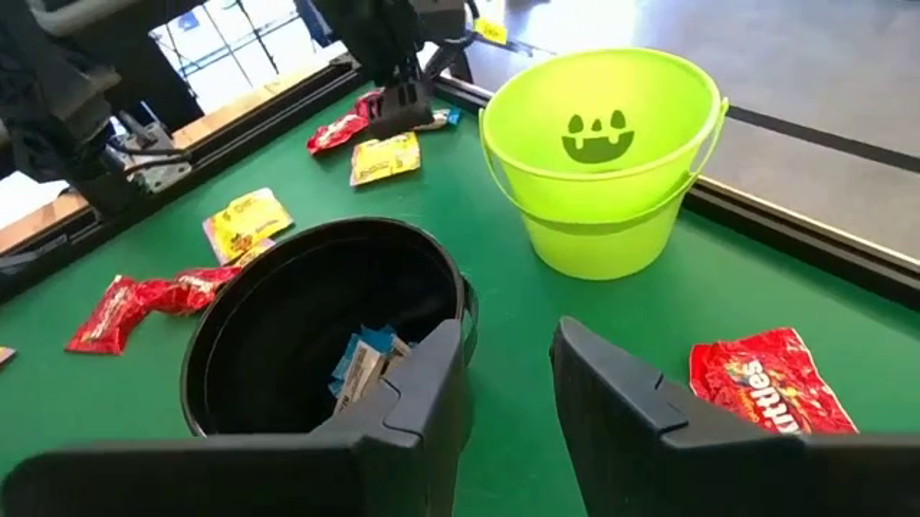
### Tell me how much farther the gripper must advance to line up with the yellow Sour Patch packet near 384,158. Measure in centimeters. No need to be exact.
Roughly 42 centimeters.

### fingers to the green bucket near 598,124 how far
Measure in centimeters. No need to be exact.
Roughly 32 centimeters.

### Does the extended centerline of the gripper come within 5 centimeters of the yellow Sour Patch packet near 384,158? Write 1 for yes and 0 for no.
0

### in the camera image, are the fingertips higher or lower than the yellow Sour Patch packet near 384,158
Lower.

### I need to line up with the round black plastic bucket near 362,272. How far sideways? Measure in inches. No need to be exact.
3 inches to the left.

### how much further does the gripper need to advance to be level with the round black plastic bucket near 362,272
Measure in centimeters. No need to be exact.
Roughly 19 centimeters.

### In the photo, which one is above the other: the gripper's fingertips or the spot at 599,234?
The spot at 599,234.

